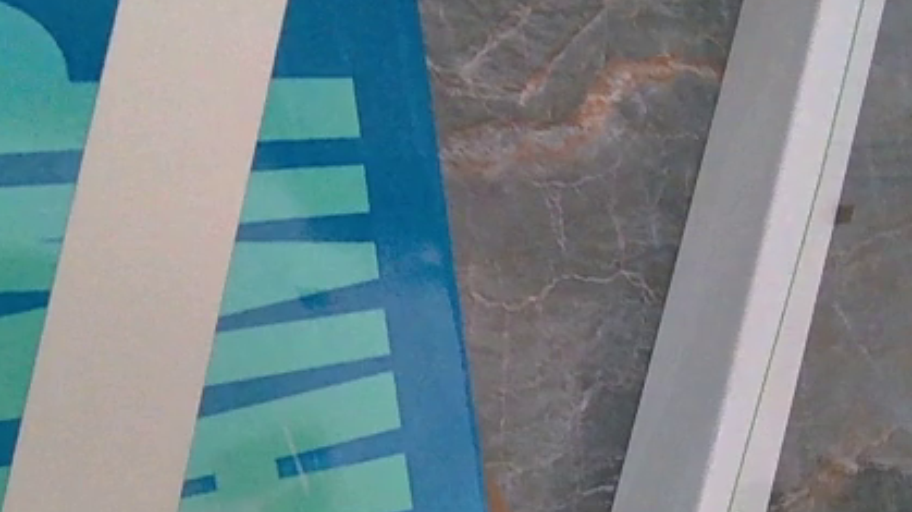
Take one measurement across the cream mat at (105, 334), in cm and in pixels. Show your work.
Actual size ≈ 2.5 cm
Endpoints: (46, 322), (210, 357)
Size in the image = √((210 − 46)² + (357 − 322)²) = 168 px
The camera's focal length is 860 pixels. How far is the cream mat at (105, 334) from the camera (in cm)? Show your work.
Distance = focal length × actual size ÷ size in the image = 860 × 2.5 ÷ 168 = 12.8 cm
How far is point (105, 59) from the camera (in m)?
0.132
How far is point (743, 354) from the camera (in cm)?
16.9
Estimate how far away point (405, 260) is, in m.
0.157
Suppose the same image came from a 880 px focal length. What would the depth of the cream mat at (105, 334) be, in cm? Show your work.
Distance = focal length × actual size ÷ size in the image = 880 × 2.5 ÷ 168 = 13.1 cm
